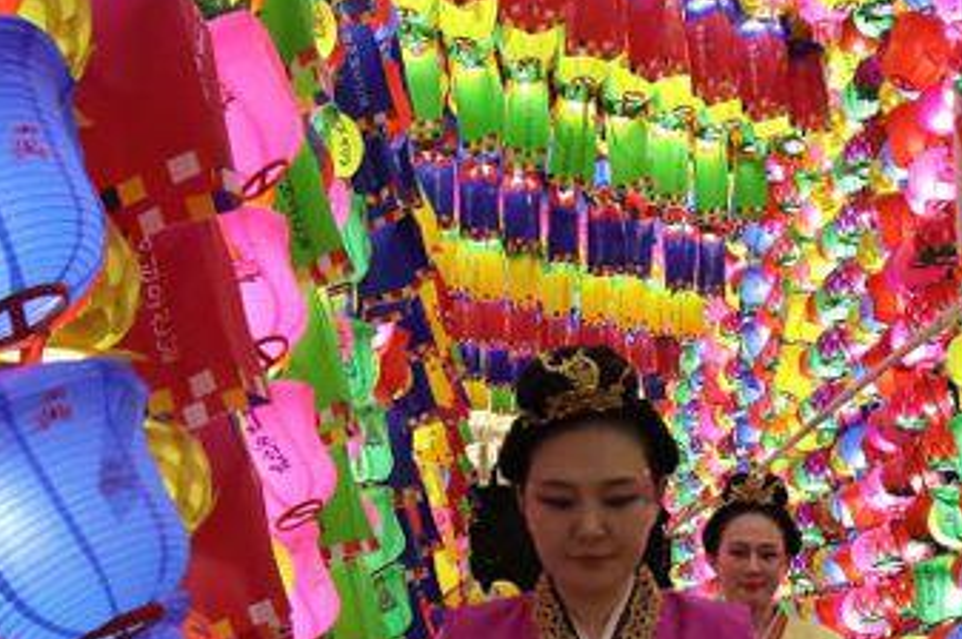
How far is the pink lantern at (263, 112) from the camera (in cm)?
387.9
